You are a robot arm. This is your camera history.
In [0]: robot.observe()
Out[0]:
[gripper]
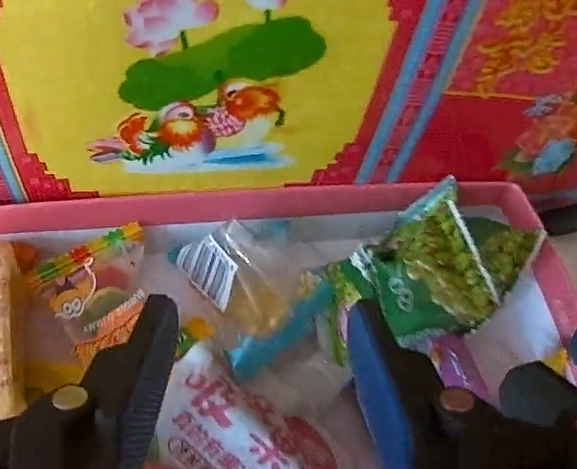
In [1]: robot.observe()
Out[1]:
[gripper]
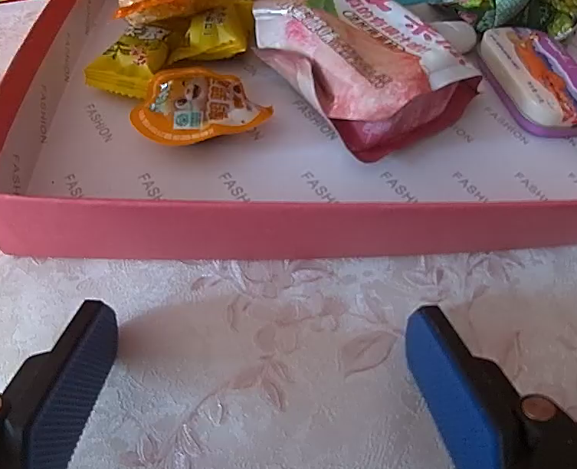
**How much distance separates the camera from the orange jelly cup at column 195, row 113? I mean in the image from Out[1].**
It's roughly 14 centimetres from the lens.

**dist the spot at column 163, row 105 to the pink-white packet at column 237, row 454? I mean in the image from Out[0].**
11 centimetres or so.

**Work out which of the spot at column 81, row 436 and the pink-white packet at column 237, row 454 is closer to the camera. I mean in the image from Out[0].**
The spot at column 81, row 436 is nearer the lens.

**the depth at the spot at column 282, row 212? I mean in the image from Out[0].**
Roughly 19 centimetres from the viewpoint.

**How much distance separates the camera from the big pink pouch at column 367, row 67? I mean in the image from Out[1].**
The big pink pouch at column 367, row 67 sits about 14 centimetres away.

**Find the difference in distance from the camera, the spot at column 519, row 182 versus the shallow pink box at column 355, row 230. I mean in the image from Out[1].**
Depth difference is 4 centimetres.

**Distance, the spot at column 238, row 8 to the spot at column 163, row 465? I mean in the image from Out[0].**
Approximately 13 centimetres.

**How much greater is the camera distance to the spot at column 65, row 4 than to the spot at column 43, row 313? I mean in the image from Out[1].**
About 5 centimetres further away.

